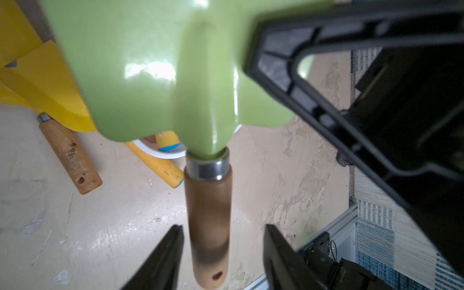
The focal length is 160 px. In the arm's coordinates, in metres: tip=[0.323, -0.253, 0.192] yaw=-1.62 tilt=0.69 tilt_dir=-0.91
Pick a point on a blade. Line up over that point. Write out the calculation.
Blade: pixel (150, 75)
Where the gripper would land: (167, 177)
Gap right in the picture ≈ -0.042 m
Gap up in the picture ≈ 0.070 m
Picture right, in the arm's axes = (cos(yaw), sin(yaw)) = (cos(-1.62), sin(-1.62)) = (-0.049, -0.999)
Picture up, in the arm's axes = (-sin(yaw), cos(yaw)) = (0.999, -0.049)
Move = gap right * picture right + gap up * picture up = -0.042 * (-0.049, -0.999) + 0.070 * (0.999, -0.049) = (0.072, 0.039) m
Target = tip + move = (0.323, -0.253) + (0.072, 0.039) = (0.395, -0.214) m
Length of the move = sqrt(0.072^2 + 0.039^2) = 0.082 m
Lined up before the move (within 0.02 m)? 0.082 >= 0.02, so no
